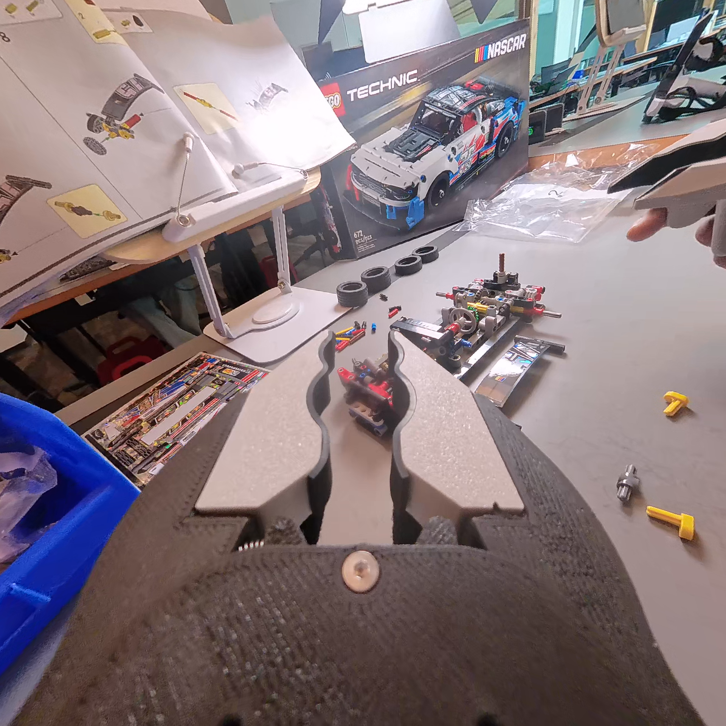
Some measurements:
Which one is deeper in the image, the surface at column 487, row 64 or the silver-grey pin at column 627, row 482?
surface at column 487, row 64
Of the two, the surface at column 576, row 16 and the bigger chassis at column 487, row 310, which is closest to the camera?
bigger chassis at column 487, row 310
What's the camera's distance to the surface at column 543, row 342? Report lengths in cm. No need to be exact. Number only.
26
From the camera, how far is the table at column 628, row 353? Report lengths in cm. No need to be exact. Number only.
24
which is deeper the surface at column 72, row 126 or the surface at column 653, row 30
surface at column 653, row 30
If I'm looking through this camera, how far away is the surface at column 241, row 122? Report lengths in cm. No need to be exact. Number only.
35
